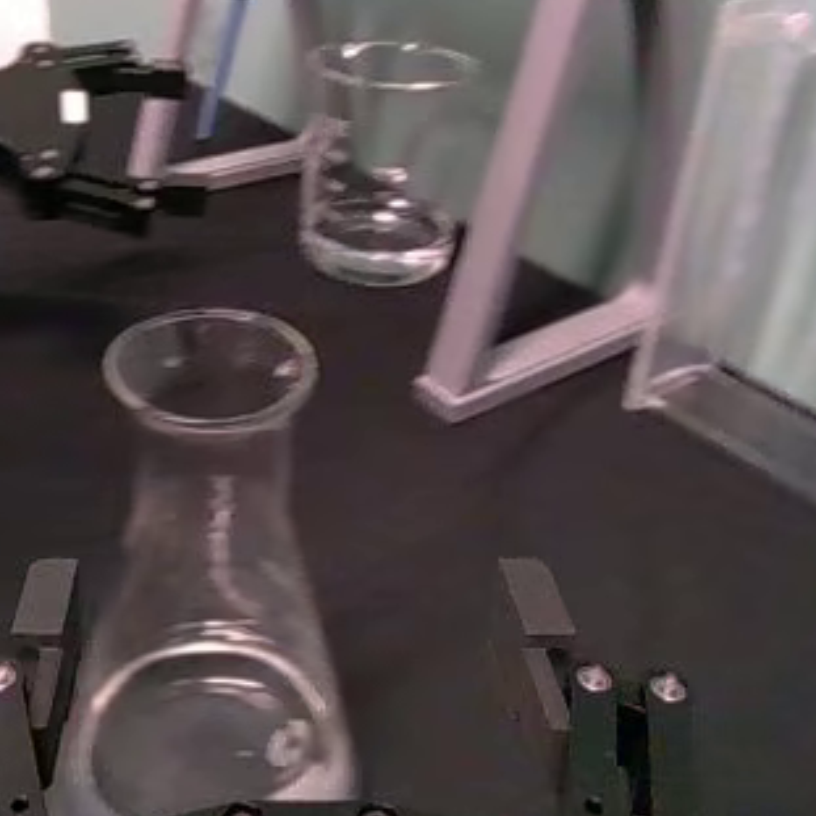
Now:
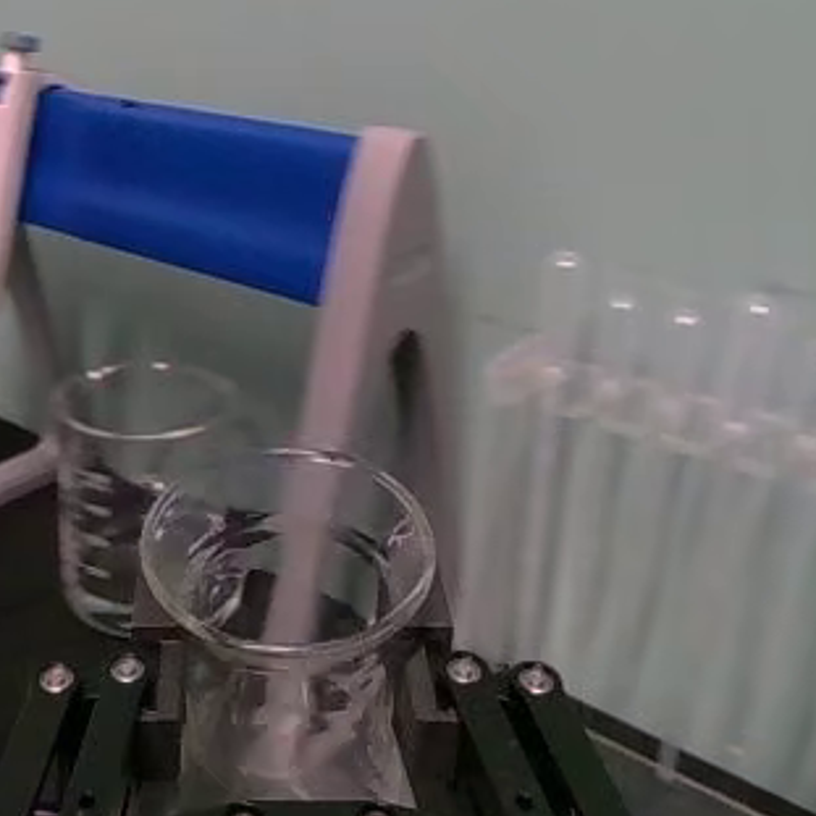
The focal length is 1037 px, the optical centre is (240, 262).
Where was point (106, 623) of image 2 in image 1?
[334, 265]
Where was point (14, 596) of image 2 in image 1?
[257, 239]
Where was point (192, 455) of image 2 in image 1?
[428, 110]
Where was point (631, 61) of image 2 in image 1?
out of view
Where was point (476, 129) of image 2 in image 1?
out of view
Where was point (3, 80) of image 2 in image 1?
out of view
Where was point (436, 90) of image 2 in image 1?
out of view
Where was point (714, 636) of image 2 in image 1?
out of view
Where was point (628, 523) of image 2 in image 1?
out of view
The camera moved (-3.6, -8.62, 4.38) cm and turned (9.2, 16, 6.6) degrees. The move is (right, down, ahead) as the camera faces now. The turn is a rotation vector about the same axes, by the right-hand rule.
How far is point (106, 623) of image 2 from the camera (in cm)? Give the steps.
Match in image 1: (334, 265)
Lens distortion: small
Without the rotation = (334, 265) rotated by (-9.2, -16, -6.6) degrees = (51, 441)
Disparity in y = 441 − 623 = -182 px
Pixels from centre = 441 − 262 = 179 px
Depth = (focal length × move down − pixels from centre × move ahead) ÷ disparity = (1037 × (-8.62) − 179 × 4.38) ÷ (-182) = (-8938.94 − 784.02) ÷ (-182) = -9722.96 ÷ (-182) = 53.4 cm
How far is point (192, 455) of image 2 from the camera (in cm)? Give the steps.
Match in image 1: (428, 110)
Lens distortion: small
Without the rotation = (428, 110) rotated by (-9.2, -16, -6.6) degrees = (127, 275)
Disparity in y = 275 − 455 = -180 px
Pixels from centre = 275 − 262 = 13 px
Depth = (focal length × move down − pixels from centre × move ahead) ÷ disparity = (1037 × (-8.62) − 13 × 4.38) ÷ (-180) = (-8938.94 − 56.94) ÷ (-180) = -8995.88 ÷ (-180) = 50.0 cm
